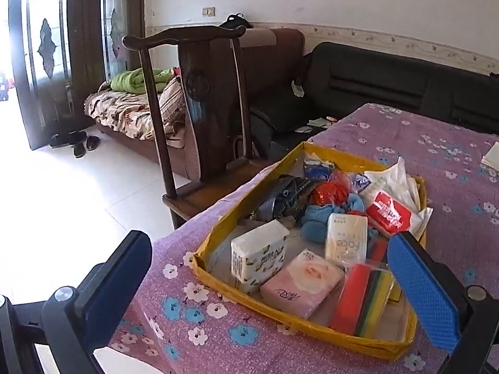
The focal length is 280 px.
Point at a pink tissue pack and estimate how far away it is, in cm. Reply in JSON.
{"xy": [301, 284], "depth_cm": 25.4}
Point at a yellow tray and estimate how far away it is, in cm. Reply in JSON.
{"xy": [208, 245], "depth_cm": 27.8}
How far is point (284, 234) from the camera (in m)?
0.253
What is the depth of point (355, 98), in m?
1.670
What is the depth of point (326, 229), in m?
0.329
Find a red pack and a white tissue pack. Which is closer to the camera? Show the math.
Red pack: at (390, 211), depth: about 34.3 cm
White tissue pack: at (258, 254), depth: about 23.3 cm
Depths: 23.3 < 34.3
Closer: white tissue pack
